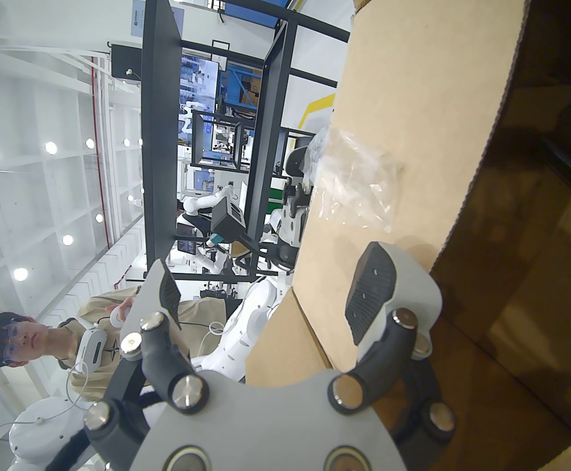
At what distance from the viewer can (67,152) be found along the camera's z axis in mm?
3218

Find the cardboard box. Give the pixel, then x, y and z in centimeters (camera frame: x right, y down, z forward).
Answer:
[401, 110], at (5.8, -6.1, 10.0)

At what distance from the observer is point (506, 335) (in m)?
0.160

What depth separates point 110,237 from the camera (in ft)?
14.217

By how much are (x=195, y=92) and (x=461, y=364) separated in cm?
363.9

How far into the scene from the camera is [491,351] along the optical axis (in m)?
0.168

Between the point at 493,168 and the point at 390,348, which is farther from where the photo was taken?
the point at 493,168

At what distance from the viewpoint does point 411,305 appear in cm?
7.5

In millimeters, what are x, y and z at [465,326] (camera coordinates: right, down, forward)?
(167, 82, 189)

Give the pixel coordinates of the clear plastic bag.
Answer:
[352, 183]

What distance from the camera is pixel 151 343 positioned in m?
0.071

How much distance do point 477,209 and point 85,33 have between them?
4.236 metres

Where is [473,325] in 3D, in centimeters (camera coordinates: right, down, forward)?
(17.0, 7.9, 18.4)

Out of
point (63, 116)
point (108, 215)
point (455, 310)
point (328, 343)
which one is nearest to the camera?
point (328, 343)

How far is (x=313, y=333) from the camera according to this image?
0.171 meters

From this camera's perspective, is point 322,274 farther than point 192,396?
Yes

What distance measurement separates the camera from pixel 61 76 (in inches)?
109.66

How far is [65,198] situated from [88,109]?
1.640 m

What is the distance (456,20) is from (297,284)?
195mm
